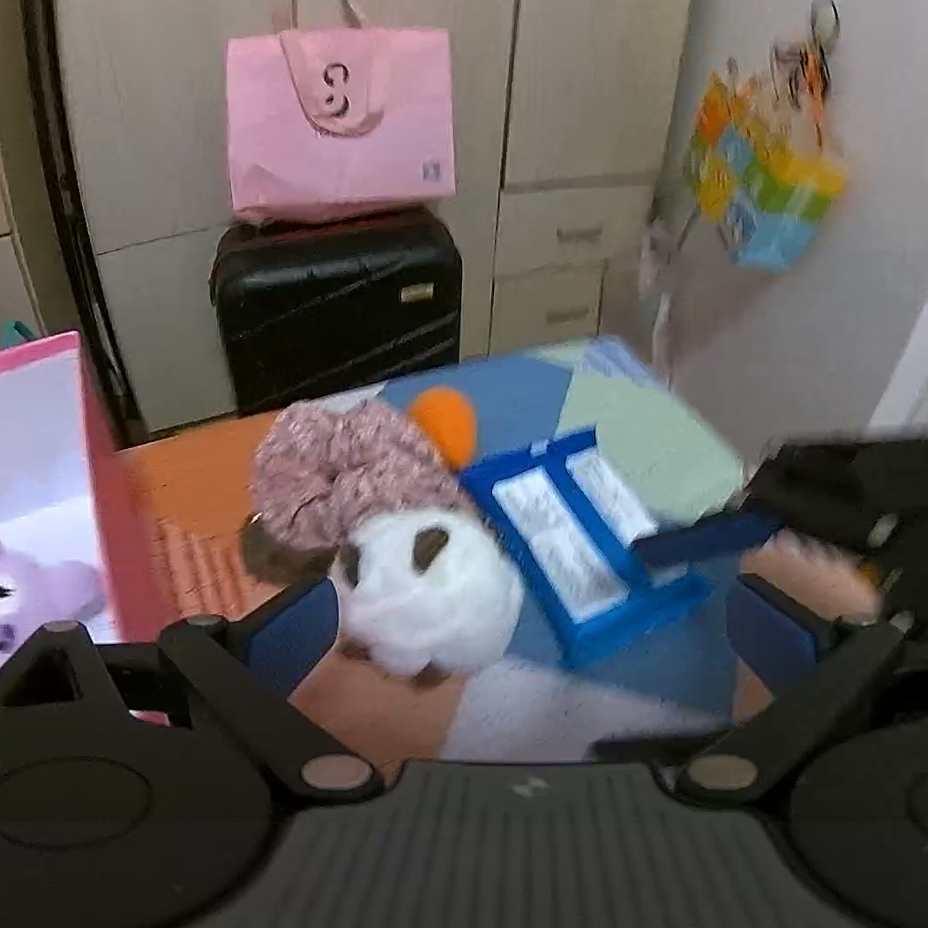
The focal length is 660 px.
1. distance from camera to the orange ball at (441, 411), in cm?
37.3 centimetres
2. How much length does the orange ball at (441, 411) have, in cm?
4.6 centimetres
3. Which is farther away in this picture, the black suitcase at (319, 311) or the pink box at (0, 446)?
the black suitcase
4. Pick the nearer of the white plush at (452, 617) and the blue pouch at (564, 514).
the white plush
